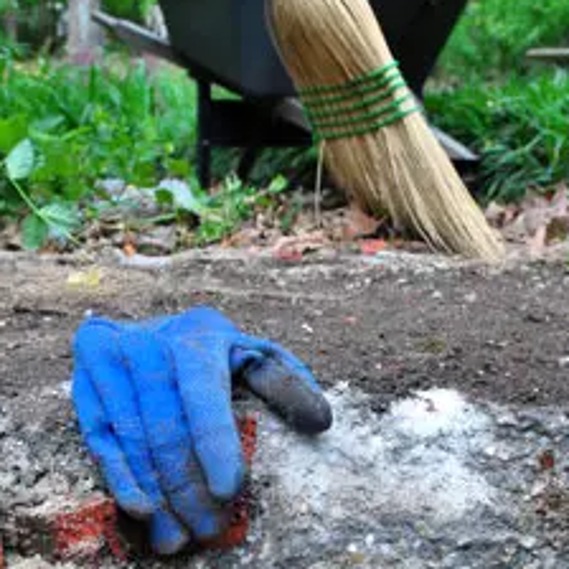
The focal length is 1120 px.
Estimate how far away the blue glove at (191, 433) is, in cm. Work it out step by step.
Edge pixels: (79, 325), (240, 493)
Real size ≈ 12.5 cm
Apparent size = √((240 − 79)² + (493 − 325)²) = 233 px
Depth = focal length × real size / apparent size = 1120 × 12.5 / 233 = 60.1 cm
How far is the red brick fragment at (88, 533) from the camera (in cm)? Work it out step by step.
Edge pixels: (50, 531), (120, 531)
Real size ≈ 3.6 cm
Apparent size = 120 − 50 = 70 px
Depth = focal length × real size / apparent size = 1120 × 3.6 / 70 = 57.6 cm
